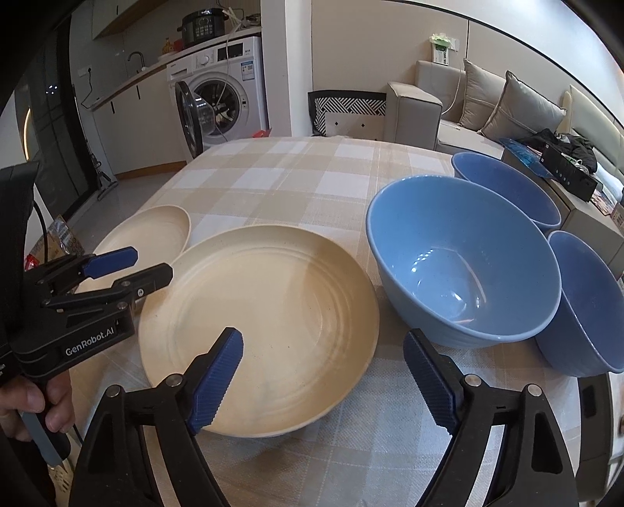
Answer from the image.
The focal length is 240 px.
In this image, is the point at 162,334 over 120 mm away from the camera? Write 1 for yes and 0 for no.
1
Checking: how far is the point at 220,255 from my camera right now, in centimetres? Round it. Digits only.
23
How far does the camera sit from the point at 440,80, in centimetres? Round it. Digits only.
100
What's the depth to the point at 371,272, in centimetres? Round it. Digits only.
24
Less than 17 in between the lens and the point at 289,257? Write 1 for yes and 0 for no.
1
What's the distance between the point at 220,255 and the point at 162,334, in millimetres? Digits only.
101
